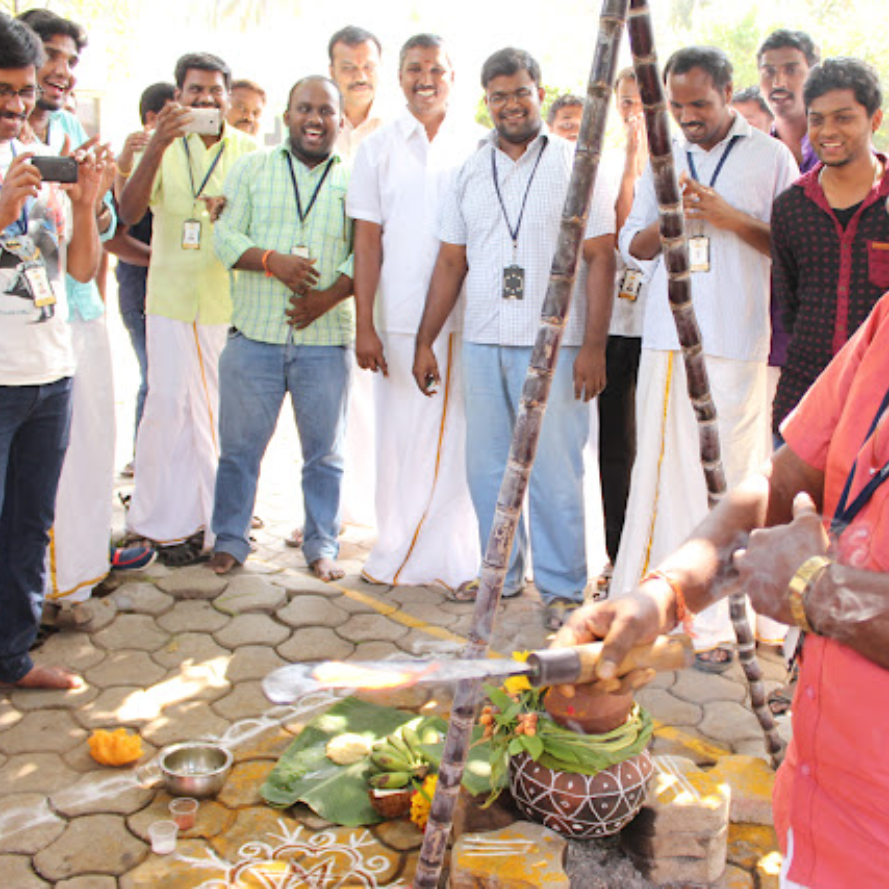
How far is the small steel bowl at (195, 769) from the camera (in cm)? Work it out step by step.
Edge pixels: (158, 762), (233, 762)
Actual size ≈ 26.1 cm
Size in the image = 233 - 158 = 75 px
Focal length ≈ 1020 px
Distance = focal length × actual size / size in the image = 1020 × 26.1 / 75 = 355.0 cm
